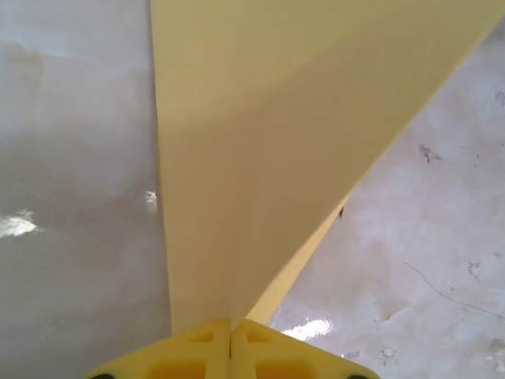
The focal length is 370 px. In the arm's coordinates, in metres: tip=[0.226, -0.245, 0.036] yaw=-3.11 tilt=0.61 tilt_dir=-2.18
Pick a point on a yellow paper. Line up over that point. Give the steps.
Yellow paper: pixel (292, 77)
Where the gripper would land: (199, 311)
Gap right in the image ~ 0.034 m
Gap up in the image ~ 0.080 m
Image right, in the arm's axes = (cos(yaw), sin(yaw)) = (cos(-3.11), sin(-3.11)) = (-1.000, -0.032)
Image up, in the arm's axes = (-sin(yaw), cos(yaw)) = (0.032, -1.000)
Move = gap right * image right + gap up * image up = 0.034 * (-1.000, -0.032) + 0.080 * (0.032, -1.000) = (-0.031, -0.081) m
Goal = tip + move = (0.226, -0.245) + (-0.031, -0.081) = (0.195, -0.326) m
Distance to move = sqrt((-0.031)**2 + (-0.081)**2) = 0.087 m
Lined up before the move (within 0.02 m)? 0.087 >= 0.02, so no
